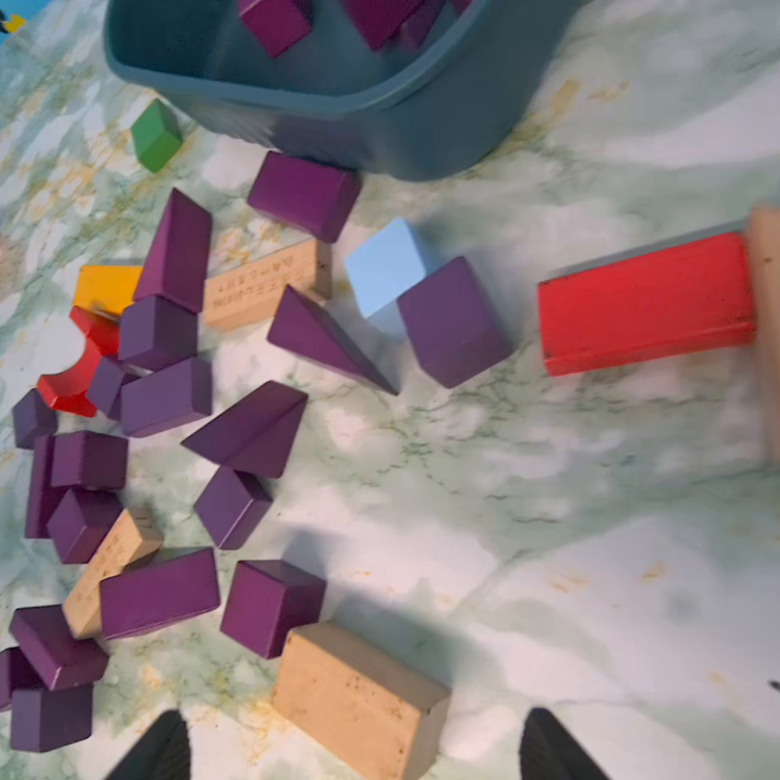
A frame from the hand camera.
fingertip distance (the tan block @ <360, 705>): 87 mm
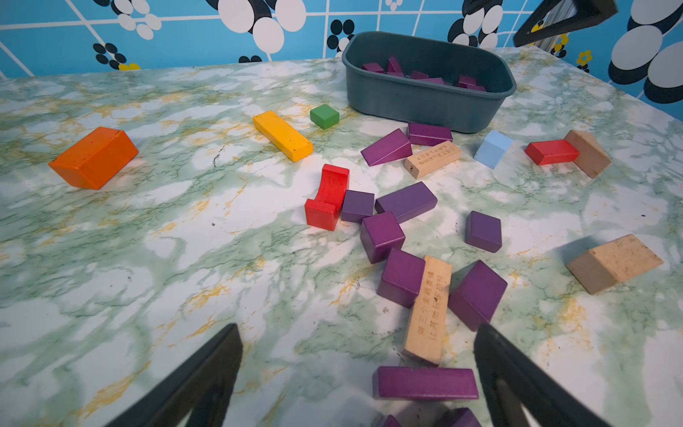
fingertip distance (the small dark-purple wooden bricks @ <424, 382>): 85 mm
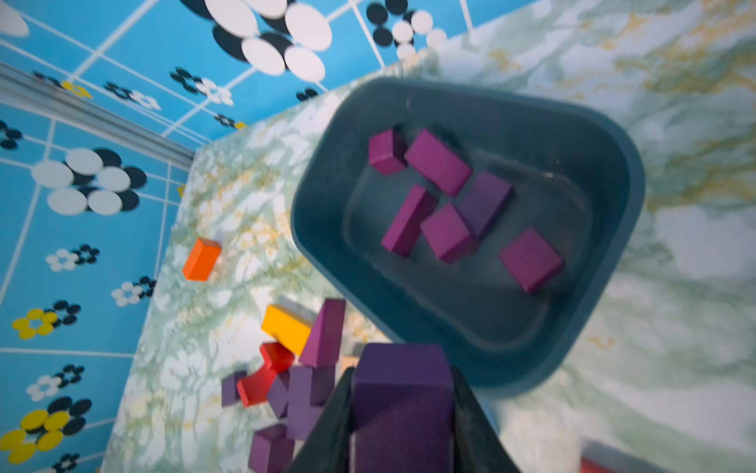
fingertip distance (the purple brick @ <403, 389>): 24 mm
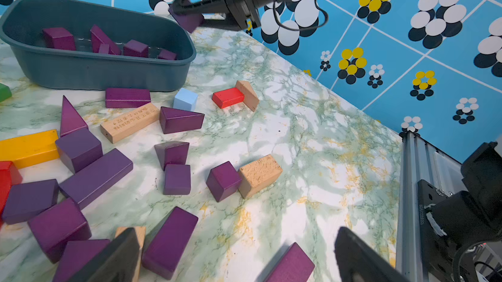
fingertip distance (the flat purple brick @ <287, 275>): 153 mm
